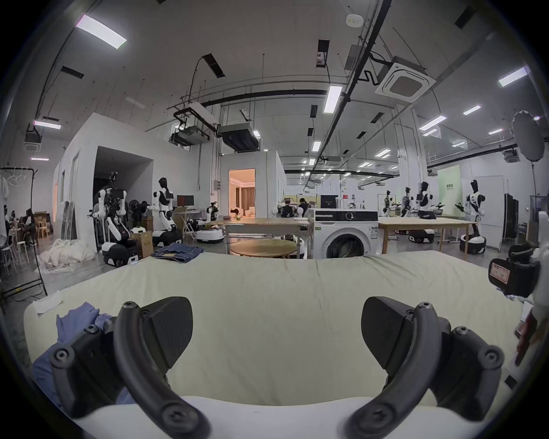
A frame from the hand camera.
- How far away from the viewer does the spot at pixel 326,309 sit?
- 0.42 m
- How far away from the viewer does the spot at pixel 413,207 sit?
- 3.86 m
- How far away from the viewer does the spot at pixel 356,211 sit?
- 1.26 m
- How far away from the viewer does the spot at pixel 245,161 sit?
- 6.30 m
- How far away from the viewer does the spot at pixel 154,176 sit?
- 3.88 m
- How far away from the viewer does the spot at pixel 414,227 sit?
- 1.16 m
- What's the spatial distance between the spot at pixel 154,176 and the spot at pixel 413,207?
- 7.92 m
